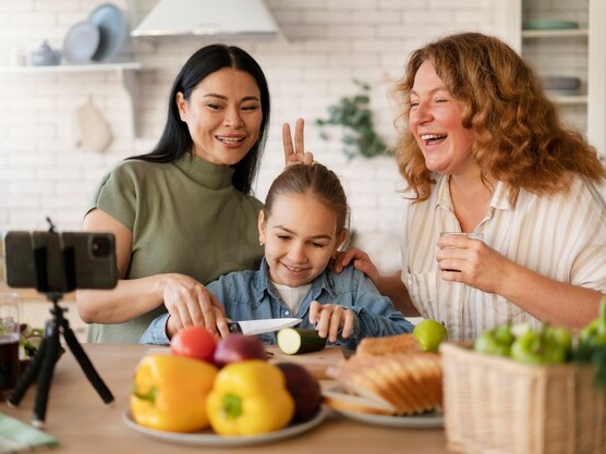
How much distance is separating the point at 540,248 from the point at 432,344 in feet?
2.39

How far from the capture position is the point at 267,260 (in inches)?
98.7

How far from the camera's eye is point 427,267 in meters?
2.60

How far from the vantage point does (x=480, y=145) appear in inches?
95.5

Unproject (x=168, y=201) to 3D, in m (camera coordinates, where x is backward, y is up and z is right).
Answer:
(-2.58, 0.07, -0.40)

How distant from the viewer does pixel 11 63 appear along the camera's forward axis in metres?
4.81

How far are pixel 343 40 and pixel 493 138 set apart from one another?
263 centimetres

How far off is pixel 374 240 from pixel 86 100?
5.97ft

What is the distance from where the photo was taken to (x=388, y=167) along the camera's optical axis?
4.90 metres

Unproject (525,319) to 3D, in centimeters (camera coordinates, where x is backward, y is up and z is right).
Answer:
(-238, -25, 61)

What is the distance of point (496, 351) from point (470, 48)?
140cm

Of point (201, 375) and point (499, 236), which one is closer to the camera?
point (201, 375)

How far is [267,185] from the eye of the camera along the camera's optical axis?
4.92 meters

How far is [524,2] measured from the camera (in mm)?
4619

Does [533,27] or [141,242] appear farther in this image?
[533,27]

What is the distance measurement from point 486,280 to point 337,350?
1.30ft

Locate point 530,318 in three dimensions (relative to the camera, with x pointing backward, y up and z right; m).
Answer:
(-2.37, -0.25, 0.62)

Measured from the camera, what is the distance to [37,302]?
4370mm

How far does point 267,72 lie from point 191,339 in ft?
11.8

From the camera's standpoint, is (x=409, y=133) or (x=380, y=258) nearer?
(x=409, y=133)

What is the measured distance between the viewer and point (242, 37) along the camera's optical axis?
182 inches

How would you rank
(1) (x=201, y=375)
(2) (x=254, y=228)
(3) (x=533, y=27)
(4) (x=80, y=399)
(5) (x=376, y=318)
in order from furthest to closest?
1. (3) (x=533, y=27)
2. (2) (x=254, y=228)
3. (5) (x=376, y=318)
4. (4) (x=80, y=399)
5. (1) (x=201, y=375)

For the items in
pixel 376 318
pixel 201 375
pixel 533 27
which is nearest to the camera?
pixel 201 375
